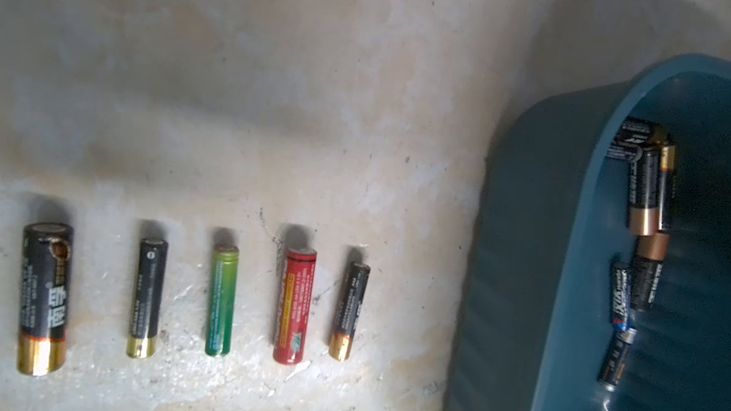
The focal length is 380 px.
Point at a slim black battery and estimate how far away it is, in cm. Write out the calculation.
Position in the image: (152, 246)
Endpoints: (140, 358), (155, 238)
Span in pixels = √((155 − 140)² + (358 − 238)²) = 121 px
Physical span ≈ 4.4 cm
Distance = focal length × physical span / span in pixels = 380 × 4.4 / 121 = 13.8 cm
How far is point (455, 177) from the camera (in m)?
0.19
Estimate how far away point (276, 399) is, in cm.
18.0
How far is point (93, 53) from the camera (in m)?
0.13
